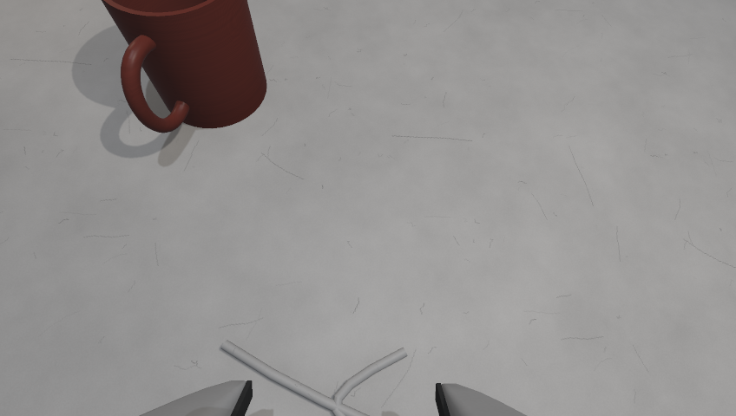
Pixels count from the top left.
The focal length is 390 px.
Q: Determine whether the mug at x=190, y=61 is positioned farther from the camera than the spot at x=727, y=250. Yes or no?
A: No
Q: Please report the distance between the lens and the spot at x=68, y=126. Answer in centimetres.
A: 30.3 cm
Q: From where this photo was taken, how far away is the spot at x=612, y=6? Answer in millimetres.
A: 405 mm
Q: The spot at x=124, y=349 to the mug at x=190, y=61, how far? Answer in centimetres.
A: 18.4 cm
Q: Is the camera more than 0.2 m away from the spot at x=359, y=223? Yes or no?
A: Yes
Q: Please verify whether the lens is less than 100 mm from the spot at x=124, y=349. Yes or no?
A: No
